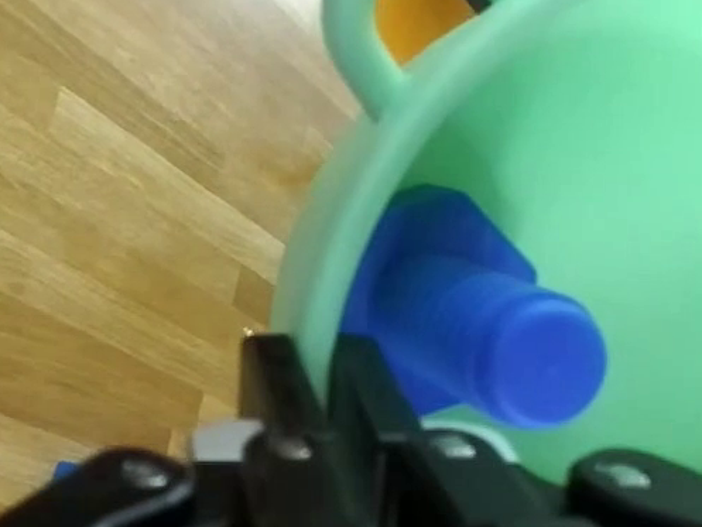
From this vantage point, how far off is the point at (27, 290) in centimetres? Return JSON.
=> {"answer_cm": 47}
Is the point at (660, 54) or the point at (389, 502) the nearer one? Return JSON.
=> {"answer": "point at (389, 502)"}
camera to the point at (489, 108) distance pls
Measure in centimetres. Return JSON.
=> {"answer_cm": 19}
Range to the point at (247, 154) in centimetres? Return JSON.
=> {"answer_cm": 61}
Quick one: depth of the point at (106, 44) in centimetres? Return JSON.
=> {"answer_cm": 51}
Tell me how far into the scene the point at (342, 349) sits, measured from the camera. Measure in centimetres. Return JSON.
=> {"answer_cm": 16}
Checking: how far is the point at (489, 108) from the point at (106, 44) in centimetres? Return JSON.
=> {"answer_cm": 36}
